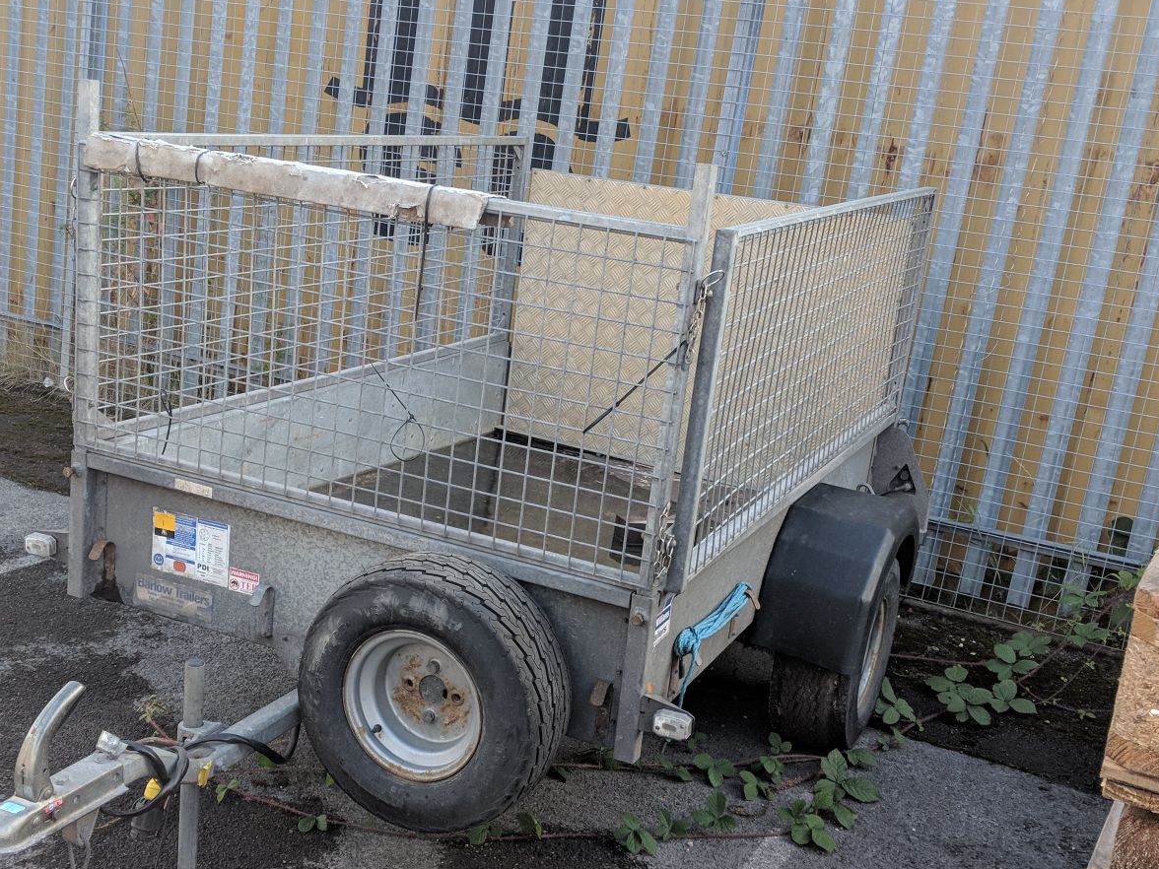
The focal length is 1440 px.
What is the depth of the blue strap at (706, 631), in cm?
412.9
